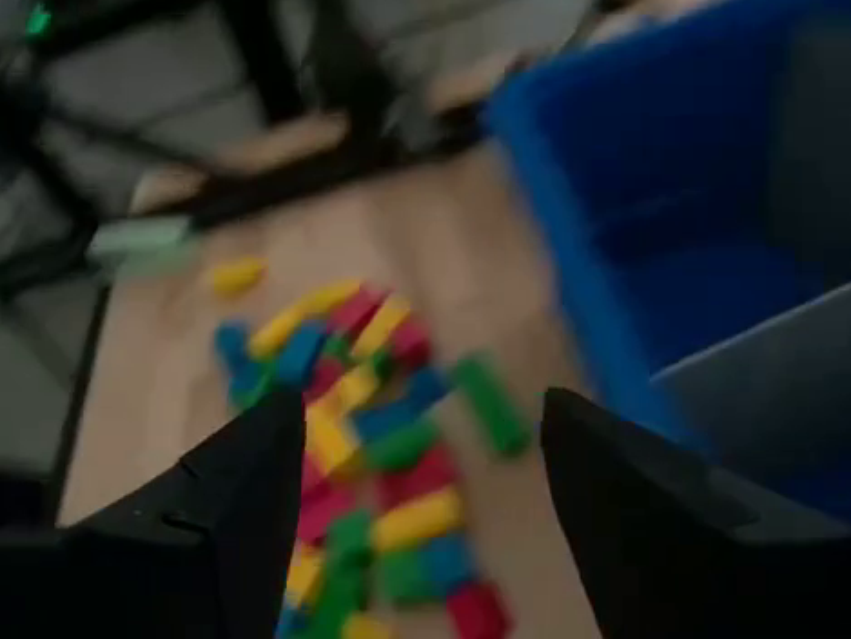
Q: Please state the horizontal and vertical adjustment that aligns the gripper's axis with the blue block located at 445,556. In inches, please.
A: right 2 in; down 9 in
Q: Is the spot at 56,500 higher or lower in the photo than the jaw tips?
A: lower
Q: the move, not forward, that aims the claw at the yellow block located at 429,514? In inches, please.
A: right 1 in; down 8 in
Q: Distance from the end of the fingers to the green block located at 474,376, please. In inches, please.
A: about 15 in
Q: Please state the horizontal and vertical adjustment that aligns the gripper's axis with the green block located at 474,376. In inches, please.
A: right 3 in; down 6 in
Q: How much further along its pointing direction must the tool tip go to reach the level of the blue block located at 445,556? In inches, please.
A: about 8 in
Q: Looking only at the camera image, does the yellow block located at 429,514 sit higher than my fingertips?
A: no
